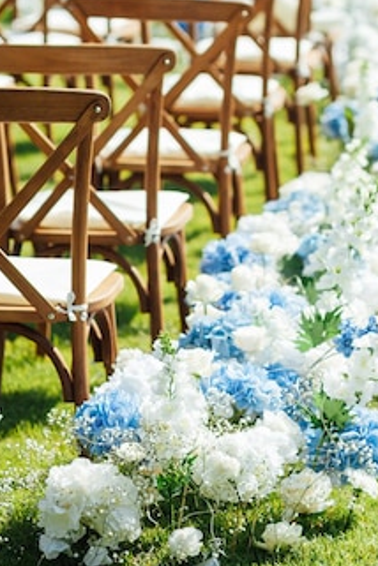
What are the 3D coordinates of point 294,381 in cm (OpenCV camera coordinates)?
(31, 29, 852)

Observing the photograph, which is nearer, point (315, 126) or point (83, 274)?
point (83, 274)

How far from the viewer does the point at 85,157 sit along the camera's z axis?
7960 mm

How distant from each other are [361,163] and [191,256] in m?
2.76

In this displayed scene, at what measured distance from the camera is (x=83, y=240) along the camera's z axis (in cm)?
816

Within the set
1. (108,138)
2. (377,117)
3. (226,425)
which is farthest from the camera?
(377,117)

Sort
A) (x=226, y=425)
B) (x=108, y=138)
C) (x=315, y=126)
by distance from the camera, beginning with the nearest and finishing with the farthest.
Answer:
(x=226, y=425) < (x=108, y=138) < (x=315, y=126)

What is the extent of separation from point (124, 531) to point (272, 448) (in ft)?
1.54

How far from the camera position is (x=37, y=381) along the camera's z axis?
33.8ft

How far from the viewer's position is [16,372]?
411 inches

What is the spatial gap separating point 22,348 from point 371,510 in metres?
2.82

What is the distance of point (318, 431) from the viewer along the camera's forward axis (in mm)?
8295

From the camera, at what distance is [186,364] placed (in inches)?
323

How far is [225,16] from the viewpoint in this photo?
10764 mm

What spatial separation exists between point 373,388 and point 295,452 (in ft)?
1.34

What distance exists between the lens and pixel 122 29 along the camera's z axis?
16222 millimetres

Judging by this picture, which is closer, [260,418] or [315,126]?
[260,418]

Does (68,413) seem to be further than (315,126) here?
No

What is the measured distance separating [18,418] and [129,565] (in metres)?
1.95

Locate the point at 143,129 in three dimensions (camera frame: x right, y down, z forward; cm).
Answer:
(-17, -58, 1108)

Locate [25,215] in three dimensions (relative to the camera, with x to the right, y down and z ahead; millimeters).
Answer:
(-532, -219, 9552)

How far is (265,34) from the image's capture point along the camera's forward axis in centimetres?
1264

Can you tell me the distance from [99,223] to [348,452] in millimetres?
1766
